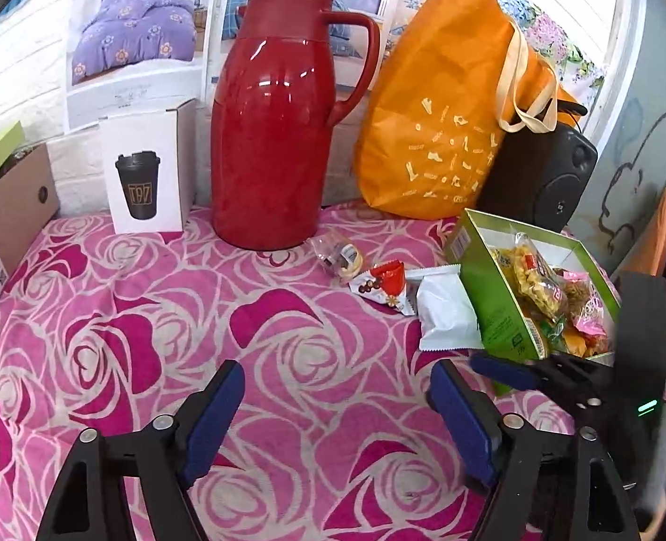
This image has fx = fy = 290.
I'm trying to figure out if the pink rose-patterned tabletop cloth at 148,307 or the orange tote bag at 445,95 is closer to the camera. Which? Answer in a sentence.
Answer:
Of the two, the pink rose-patterned tabletop cloth at 148,307 and the orange tote bag at 445,95, the one nearest the camera is the pink rose-patterned tabletop cloth.
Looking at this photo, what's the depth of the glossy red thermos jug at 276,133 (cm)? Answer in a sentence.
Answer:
The camera sees the glossy red thermos jug at 276,133 at a depth of 25.1 centimetres.
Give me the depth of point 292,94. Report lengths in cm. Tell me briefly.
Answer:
In camera coordinates, point 292,94 has a depth of 23.1 centimetres.
